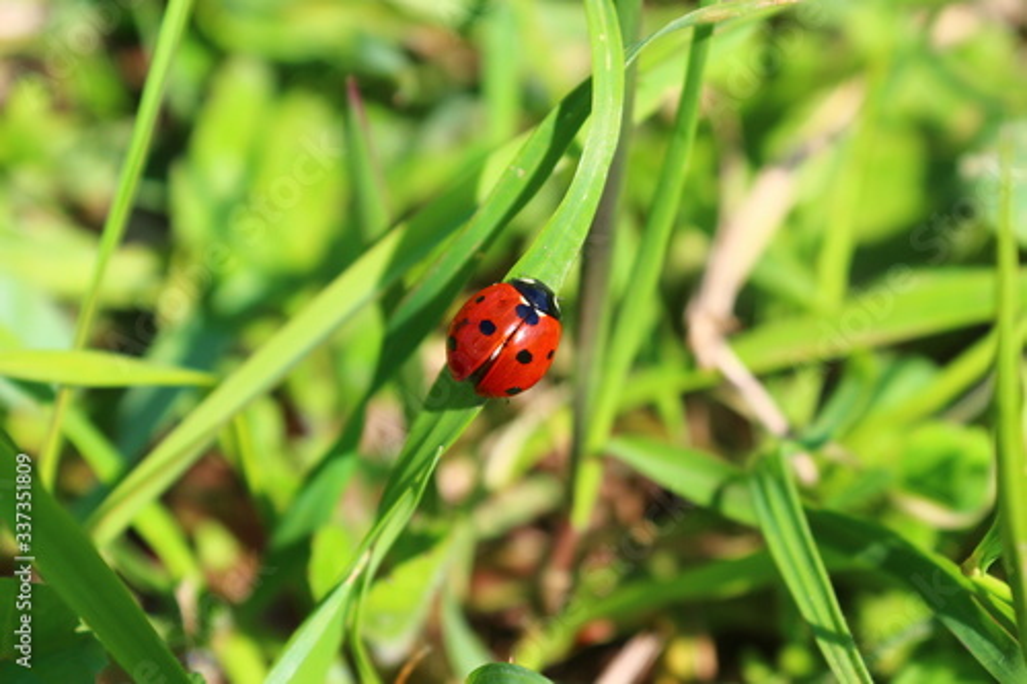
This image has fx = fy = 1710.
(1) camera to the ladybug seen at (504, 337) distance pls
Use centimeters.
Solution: 9.3 cm, roughly.
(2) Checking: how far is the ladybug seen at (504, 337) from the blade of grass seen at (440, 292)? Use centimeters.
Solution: Somewhere around 0.4 cm.
